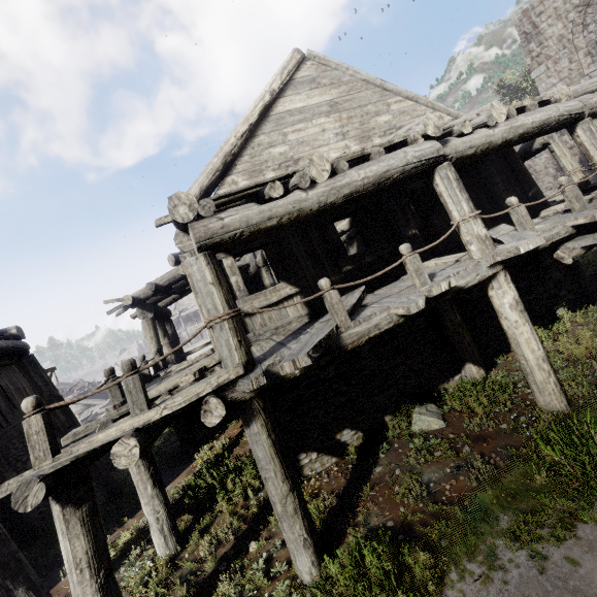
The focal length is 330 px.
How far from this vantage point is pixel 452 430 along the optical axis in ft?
20.5

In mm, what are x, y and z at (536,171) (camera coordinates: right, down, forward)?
(14391, -7695, 19184)

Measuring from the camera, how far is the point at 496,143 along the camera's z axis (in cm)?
622

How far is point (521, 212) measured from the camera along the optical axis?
19.8ft

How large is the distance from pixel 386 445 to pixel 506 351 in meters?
4.22

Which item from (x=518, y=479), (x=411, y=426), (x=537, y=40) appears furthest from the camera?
(x=537, y=40)

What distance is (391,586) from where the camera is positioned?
12.0ft

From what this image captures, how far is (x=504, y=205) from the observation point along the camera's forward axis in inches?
351

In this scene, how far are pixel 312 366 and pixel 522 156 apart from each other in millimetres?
11083

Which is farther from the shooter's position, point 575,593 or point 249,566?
point 249,566

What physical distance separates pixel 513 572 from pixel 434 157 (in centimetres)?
573

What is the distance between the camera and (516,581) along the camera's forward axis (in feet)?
10.5

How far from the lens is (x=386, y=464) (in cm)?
611

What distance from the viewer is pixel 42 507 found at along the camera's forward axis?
10499mm

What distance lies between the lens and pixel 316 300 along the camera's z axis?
23.5 feet

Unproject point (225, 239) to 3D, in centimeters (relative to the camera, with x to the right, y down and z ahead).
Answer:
(-106, -87, 483)

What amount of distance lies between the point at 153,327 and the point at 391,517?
8820 mm

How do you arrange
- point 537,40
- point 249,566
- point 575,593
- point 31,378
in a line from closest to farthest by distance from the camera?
point 575,593 < point 249,566 < point 31,378 < point 537,40

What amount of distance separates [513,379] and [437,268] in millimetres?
2798

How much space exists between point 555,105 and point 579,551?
316 inches

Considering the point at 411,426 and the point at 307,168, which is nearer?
the point at 307,168

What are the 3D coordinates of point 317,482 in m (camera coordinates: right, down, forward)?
(0.37, 3.50, 6.42)

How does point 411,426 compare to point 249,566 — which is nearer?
point 249,566
